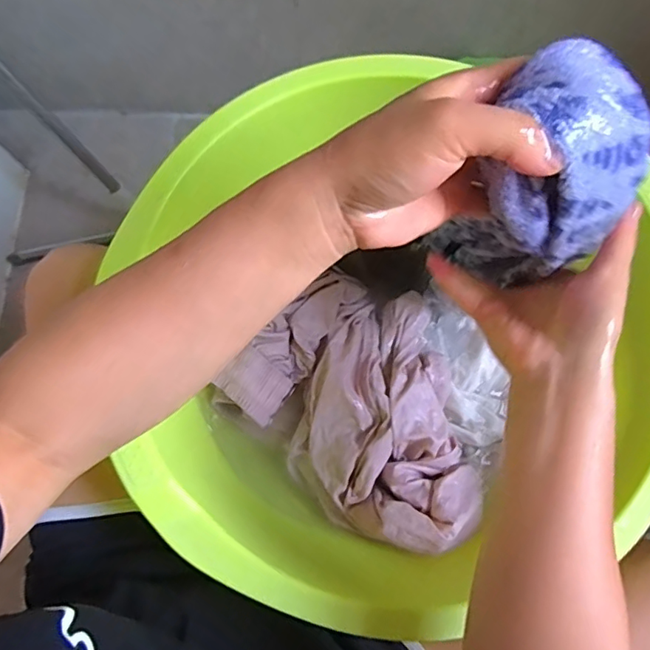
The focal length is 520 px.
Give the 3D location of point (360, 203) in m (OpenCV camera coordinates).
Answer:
(0.015, -0.053, 0.226)

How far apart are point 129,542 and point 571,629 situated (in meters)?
0.34

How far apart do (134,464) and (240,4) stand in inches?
27.61

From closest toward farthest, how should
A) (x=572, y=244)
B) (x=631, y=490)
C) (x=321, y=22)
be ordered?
(x=572, y=244) < (x=631, y=490) < (x=321, y=22)

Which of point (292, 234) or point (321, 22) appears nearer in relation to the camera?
point (292, 234)

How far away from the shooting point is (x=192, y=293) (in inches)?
9.50

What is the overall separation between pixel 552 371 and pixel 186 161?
1.027ft

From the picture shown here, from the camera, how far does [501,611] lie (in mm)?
269

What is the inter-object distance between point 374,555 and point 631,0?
794 millimetres

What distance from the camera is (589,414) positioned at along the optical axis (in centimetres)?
28.6

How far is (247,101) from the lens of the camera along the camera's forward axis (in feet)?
1.42

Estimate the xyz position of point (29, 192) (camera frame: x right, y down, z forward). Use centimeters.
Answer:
(-54.4, -24.4, 96.5)

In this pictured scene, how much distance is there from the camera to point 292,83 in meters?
0.44

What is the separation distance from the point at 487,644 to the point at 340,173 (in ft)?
0.81

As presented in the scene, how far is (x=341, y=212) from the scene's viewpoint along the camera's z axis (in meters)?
0.23

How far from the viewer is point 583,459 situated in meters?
0.28

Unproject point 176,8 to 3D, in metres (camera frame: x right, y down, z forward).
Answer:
(-0.231, -0.490, 0.811)

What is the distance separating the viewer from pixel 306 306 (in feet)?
1.57

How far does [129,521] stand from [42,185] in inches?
28.64

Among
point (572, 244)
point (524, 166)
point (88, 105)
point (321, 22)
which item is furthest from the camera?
point (88, 105)

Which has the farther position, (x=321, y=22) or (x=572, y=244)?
(x=321, y=22)

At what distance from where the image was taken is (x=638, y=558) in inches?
17.01

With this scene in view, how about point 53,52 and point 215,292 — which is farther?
point 53,52
